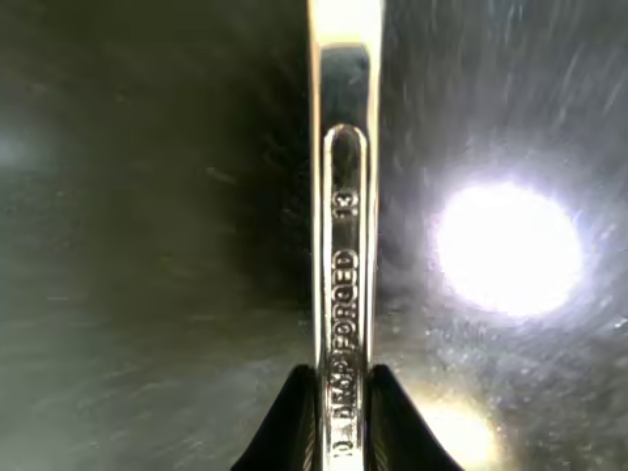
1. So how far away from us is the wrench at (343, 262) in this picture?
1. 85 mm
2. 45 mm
1
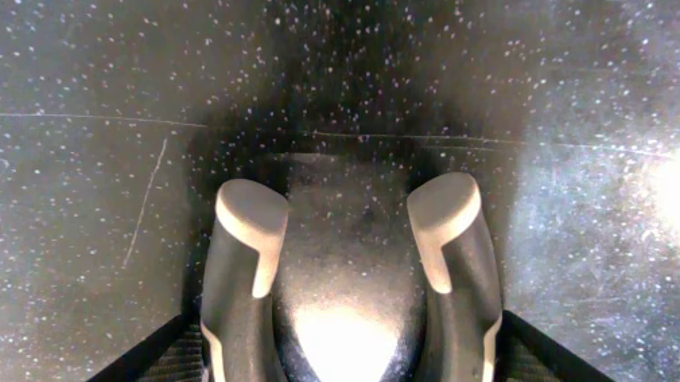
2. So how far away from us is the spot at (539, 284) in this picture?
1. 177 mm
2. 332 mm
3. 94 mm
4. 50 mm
3
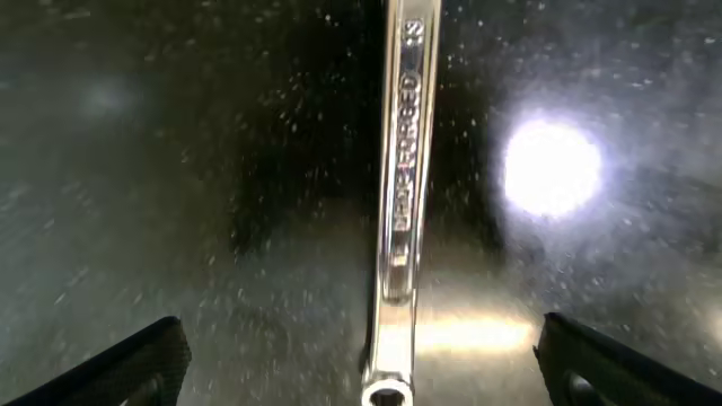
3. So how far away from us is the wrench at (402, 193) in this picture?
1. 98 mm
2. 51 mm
1
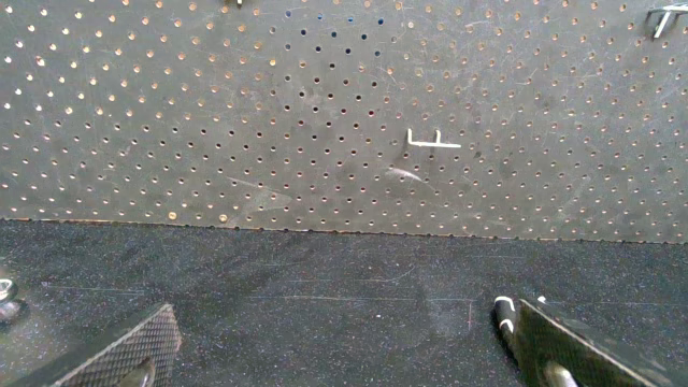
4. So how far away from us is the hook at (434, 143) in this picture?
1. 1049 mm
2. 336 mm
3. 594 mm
2
